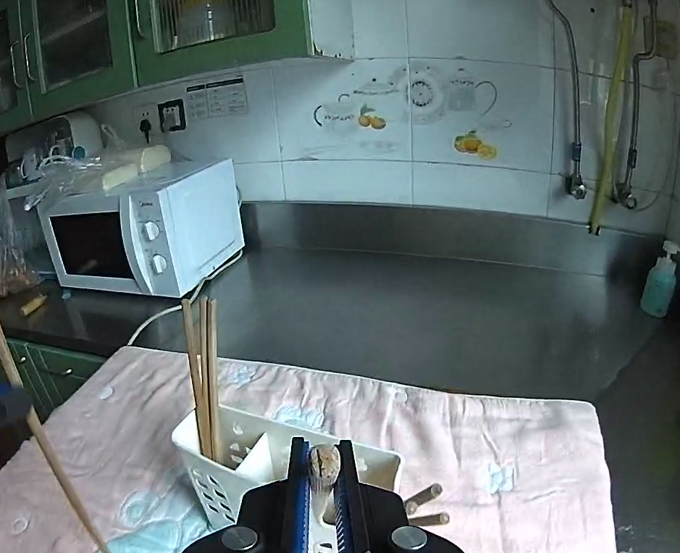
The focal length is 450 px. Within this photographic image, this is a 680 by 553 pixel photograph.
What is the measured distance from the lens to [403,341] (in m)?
0.750

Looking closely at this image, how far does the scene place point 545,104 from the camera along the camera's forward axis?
88.3 centimetres

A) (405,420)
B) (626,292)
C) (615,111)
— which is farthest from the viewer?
(626,292)

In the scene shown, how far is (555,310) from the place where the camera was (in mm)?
835

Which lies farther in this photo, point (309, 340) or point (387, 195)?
point (387, 195)

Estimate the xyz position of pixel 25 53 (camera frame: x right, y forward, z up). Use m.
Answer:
(-0.740, 0.790, 0.581)

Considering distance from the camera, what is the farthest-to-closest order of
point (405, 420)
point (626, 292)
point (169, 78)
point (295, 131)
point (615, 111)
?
point (295, 131) > point (626, 292) > point (615, 111) > point (169, 78) > point (405, 420)

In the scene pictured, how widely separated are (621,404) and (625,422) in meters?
0.044

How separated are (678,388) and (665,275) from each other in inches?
11.29

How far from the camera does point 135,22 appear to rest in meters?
0.721

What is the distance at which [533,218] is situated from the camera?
989mm

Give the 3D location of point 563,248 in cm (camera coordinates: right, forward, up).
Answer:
(54.1, 98.8, 8.3)

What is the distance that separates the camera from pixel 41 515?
1.315 ft

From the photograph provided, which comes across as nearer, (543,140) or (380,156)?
(543,140)

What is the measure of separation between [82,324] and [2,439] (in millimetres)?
774

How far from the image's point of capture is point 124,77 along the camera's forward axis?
2.546 feet

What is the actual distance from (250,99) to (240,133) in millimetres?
97

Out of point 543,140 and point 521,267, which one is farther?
point 521,267

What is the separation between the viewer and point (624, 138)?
833 millimetres

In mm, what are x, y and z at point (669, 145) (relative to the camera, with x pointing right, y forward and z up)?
(765, 802, 337)

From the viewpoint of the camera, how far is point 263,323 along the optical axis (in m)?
0.826

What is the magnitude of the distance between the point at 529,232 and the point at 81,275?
3.641 feet

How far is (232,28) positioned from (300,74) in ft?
0.752
